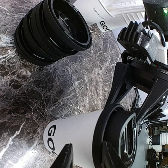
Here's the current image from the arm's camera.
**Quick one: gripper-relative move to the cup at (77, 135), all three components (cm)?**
Left 1.0 centimetres; up 0.0 centimetres; forward 1.5 centimetres

